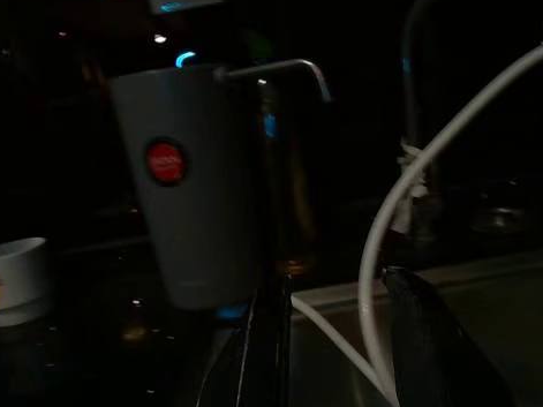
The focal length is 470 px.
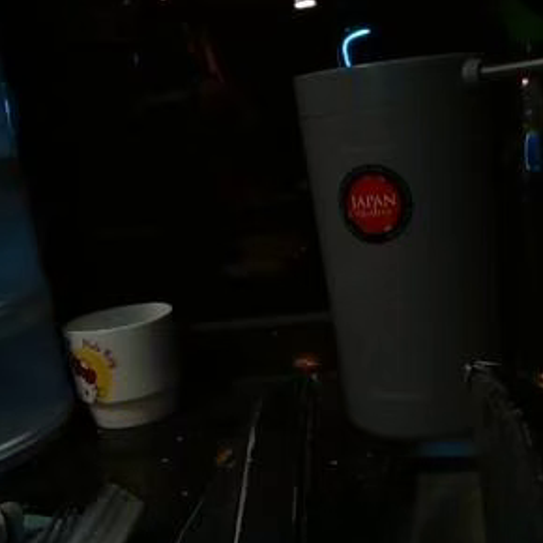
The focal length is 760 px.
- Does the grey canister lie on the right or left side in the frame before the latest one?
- Left.
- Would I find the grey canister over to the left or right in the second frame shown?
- Right.
